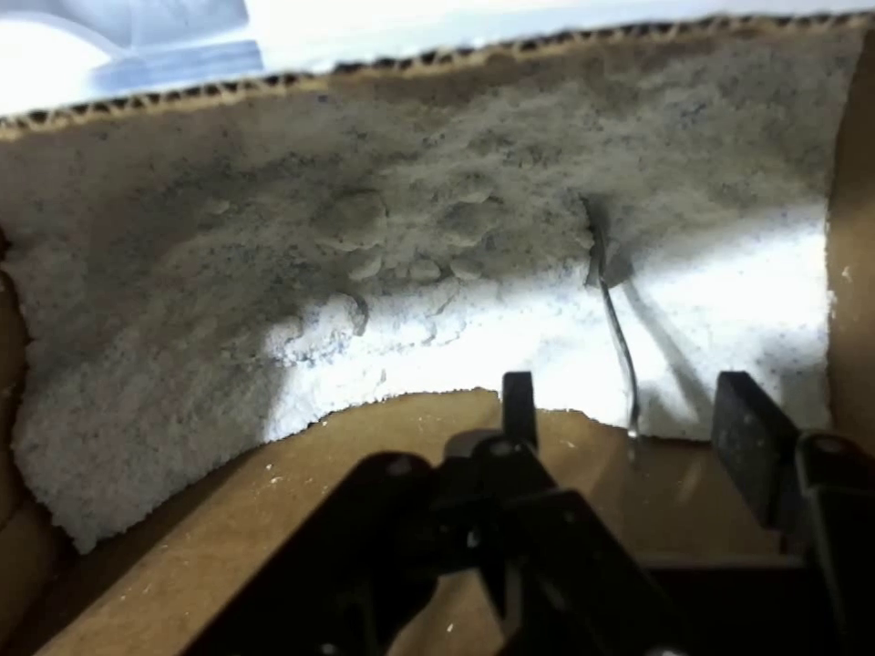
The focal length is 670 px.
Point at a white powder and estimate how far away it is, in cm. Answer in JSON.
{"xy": [298, 256], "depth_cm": 26.9}
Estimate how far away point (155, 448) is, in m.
0.249
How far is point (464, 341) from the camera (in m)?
0.295
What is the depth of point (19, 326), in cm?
22.7
